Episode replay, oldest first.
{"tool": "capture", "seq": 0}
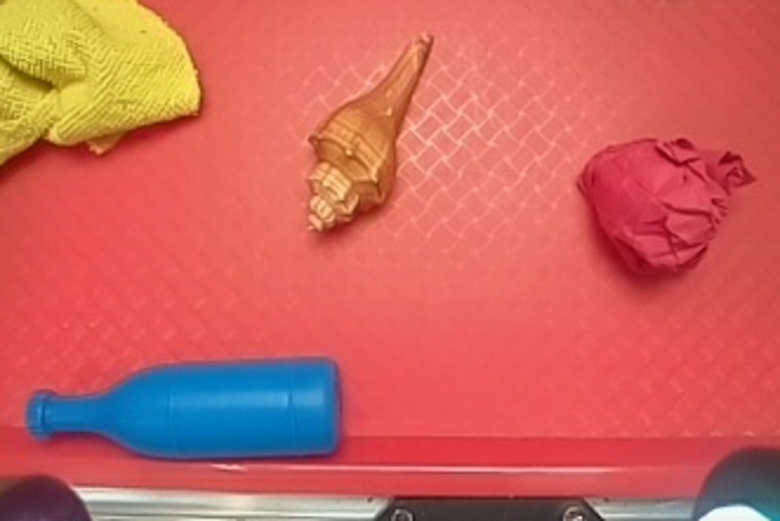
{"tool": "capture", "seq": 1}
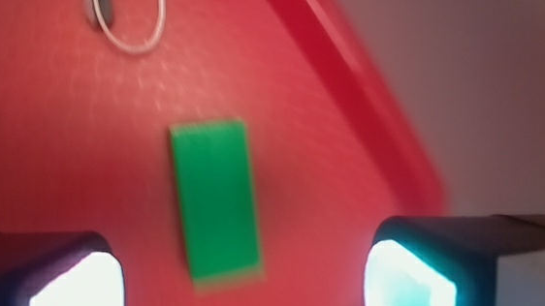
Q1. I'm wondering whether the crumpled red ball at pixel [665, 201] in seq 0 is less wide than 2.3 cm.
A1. no

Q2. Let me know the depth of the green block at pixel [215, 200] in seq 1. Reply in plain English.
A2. That's 14.3 cm.

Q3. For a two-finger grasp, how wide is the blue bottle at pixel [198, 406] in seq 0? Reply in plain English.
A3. roughly 3.3 cm

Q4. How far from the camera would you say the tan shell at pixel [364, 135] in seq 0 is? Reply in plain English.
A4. Around 29.4 cm.

